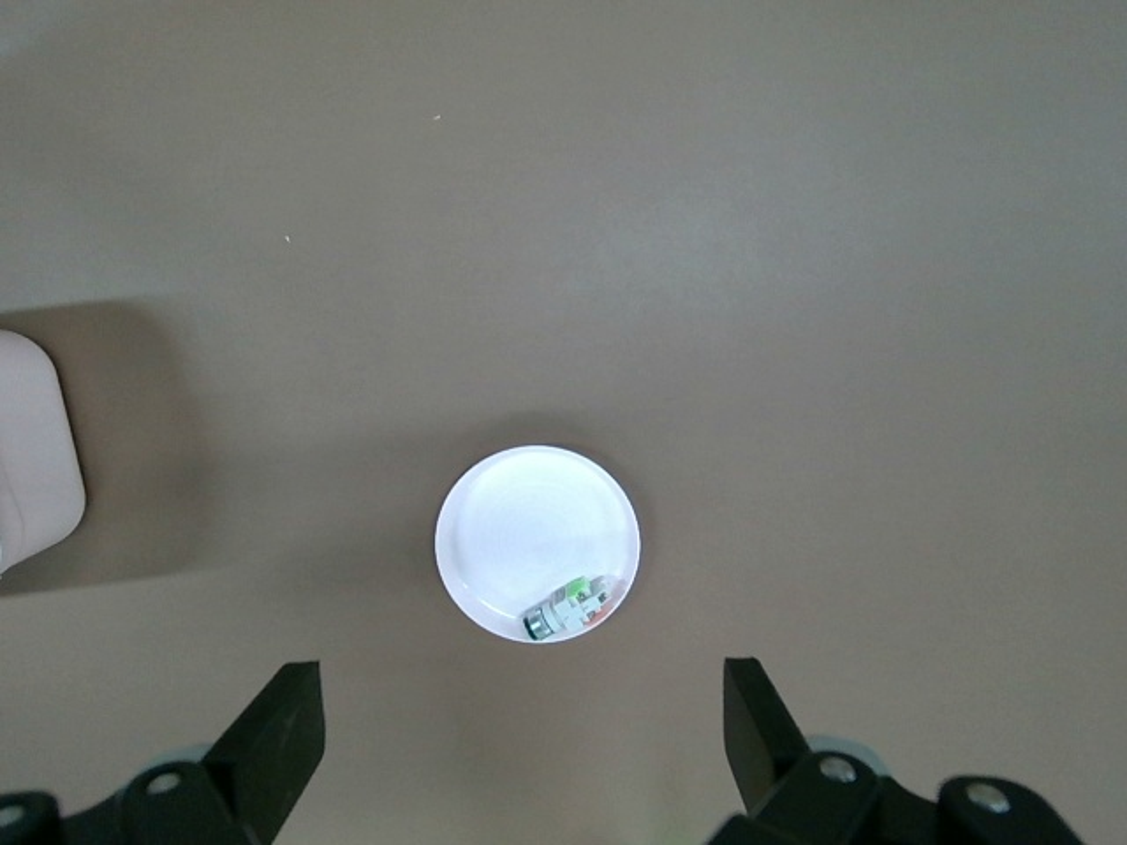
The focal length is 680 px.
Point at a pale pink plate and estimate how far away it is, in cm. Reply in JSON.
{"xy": [520, 527], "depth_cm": 62.3}
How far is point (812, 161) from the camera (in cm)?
57.8
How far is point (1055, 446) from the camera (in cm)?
61.0
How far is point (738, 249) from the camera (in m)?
0.589
